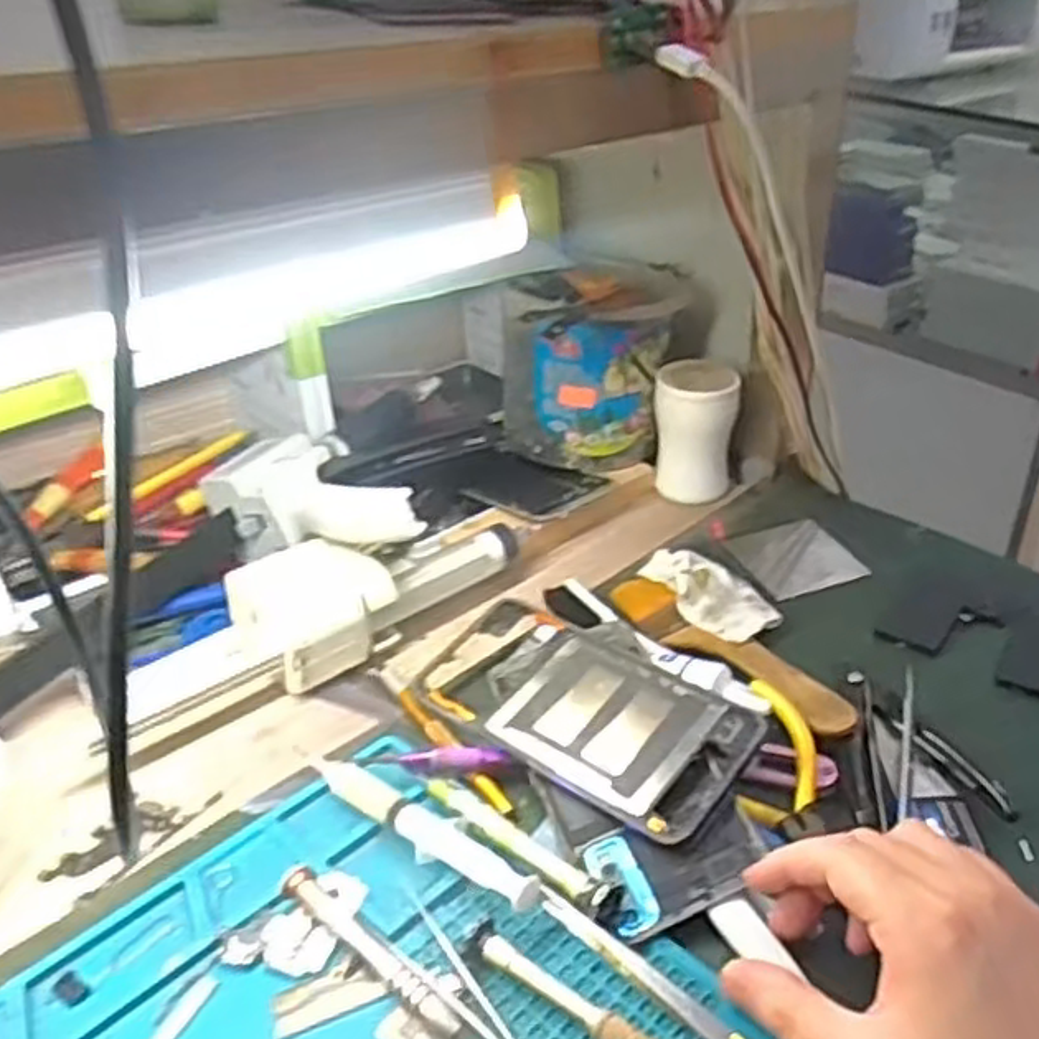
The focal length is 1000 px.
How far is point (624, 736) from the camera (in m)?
0.448
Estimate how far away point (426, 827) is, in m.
0.411
